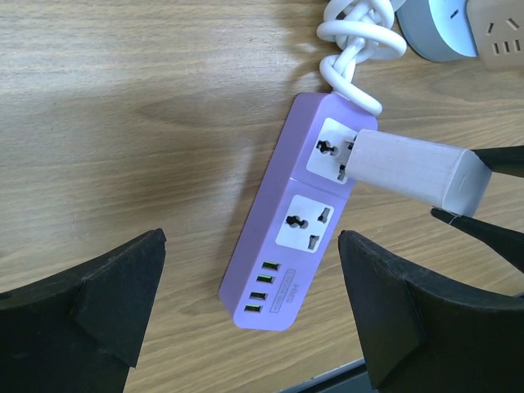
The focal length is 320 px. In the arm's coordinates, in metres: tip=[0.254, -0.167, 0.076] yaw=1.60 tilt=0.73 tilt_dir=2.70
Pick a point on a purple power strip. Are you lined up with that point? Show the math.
Purple power strip: pixel (270, 274)
Spot straight below the gripper: (216, 201)
Gap right in the image ~ 0.026 m
Gap up in the image ~ -0.044 m
Image right, in the arm's axes = (cos(yaw), sin(yaw)) = (cos(1.60), sin(1.60)) = (-0.029, 1.000)
Image up, in the arm's axes = (-sin(yaw), cos(yaw)) = (-1.000, -0.029)
Move = gap right * image right + gap up * image up = 0.026 * (-0.029, 1.000) + (-0.044) * (-1.000, -0.029) = (0.043, 0.027) m
New position = tip + move = (0.254, -0.167) + (0.043, 0.027) = (0.297, -0.140) m
Distance to move = sqrt(0.043**2 + 0.027**2) = 0.051 m
Lined up (within 0.02 m)? 0.051 >= 0.02, so no
